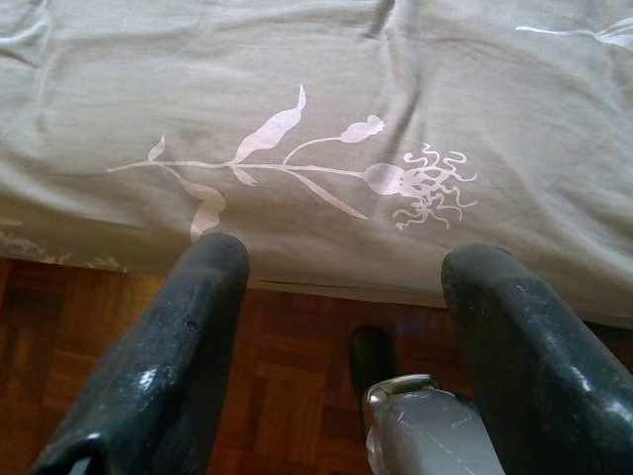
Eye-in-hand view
Measured from the camera, the wooden floor at <287, 386> is 0.690 m away.
The camera sees the surface at <139, 53> at a depth of 0.307 m.
In camera coordinates, the surface at <77, 234> has a depth of 0.330 m.
Between the surface at <569, 341> and the surface at <465, 38>, the one lying at greater depth is the surface at <465, 38>.
